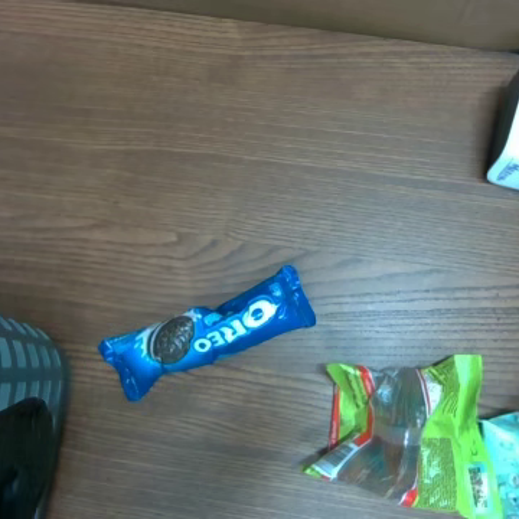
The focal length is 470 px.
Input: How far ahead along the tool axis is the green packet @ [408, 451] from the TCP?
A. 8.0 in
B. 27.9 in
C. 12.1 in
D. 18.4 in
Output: A
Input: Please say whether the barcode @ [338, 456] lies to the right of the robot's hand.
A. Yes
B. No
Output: A
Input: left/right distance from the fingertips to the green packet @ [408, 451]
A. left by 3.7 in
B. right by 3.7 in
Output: B
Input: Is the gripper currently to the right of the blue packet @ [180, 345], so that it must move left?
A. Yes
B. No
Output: A
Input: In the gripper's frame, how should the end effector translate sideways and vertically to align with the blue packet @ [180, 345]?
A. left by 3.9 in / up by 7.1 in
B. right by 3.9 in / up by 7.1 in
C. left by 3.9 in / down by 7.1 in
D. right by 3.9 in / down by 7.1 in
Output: C
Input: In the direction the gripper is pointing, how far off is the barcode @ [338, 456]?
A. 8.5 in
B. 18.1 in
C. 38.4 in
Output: A
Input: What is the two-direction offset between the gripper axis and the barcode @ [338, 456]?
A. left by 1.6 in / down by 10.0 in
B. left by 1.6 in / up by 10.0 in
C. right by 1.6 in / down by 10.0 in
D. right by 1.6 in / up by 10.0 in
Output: C
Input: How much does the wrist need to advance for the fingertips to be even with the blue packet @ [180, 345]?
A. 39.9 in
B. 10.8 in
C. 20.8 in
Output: B
